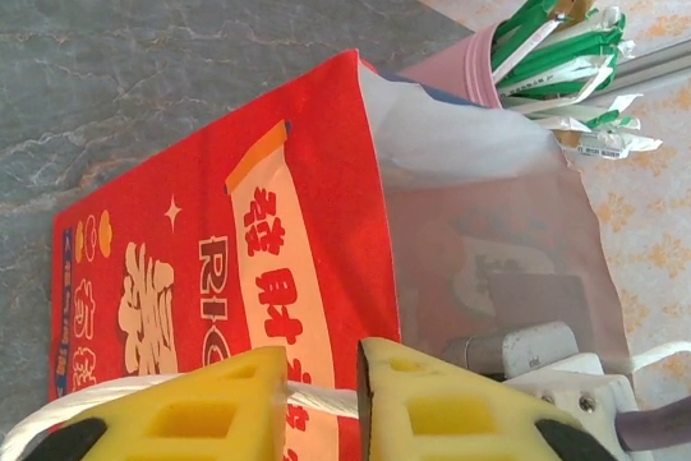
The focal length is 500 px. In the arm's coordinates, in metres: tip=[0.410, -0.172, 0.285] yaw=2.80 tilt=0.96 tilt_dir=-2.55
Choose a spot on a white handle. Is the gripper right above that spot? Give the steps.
White handle: pixel (321, 392)
Going straight down, the gripper lands at: (33, 333)
Offset right in the picture: about 0.004 m
Offset up in the picture: about -0.006 m
Picture right, in the arm's axes = (cos(yaw), sin(yaw)) = (cos(2.80), sin(2.80)) = (-0.942, 0.335)
Picture up, in the arm's axes = (-sin(yaw), cos(yaw)) = (-0.335, -0.942)
Move = offset right * picture right + offset up * picture up = 0.004 * (-0.942, 0.335) + (-0.006) * (-0.335, -0.942) = (-0.002, 0.007) m
Target = tip + move = (0.410, -0.172) + (-0.002, 0.007) = (0.408, -0.165) m
Distance to move = sqrt((-0.002)^2 + 0.007^2) = 0.007 m
Lined up (within 0.02 m)? 0.007 < 0.02, so yes
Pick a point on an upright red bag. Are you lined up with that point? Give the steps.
Upright red bag: pixel (208, 256)
Going straight down, the gripper lands at: (33, 333)
Offset right in the picture: about 0.005 m
Offset up in the picture: about 0.026 m
Picture right, in the arm's axes = (cos(yaw), sin(yaw)) = (cos(2.80), sin(2.80)) = (-0.942, 0.335)
Picture up, in the arm's axes = (-sin(yaw), cos(yaw)) = (-0.335, -0.942)
Move = offset right * picture right + offset up * picture up = 0.005 * (-0.942, 0.335) + 0.026 * (-0.335, -0.942) = (-0.013, -0.023) m
Target = tip + move = (0.410, -0.172) + (-0.013, -0.023) = (0.397, -0.195) m
Distance to move = sqrt((-0.013)^2 + (-0.023)^2) = 0.026 m
Lined up (within 0.02 m)? 0.026 >= 0.02, so no
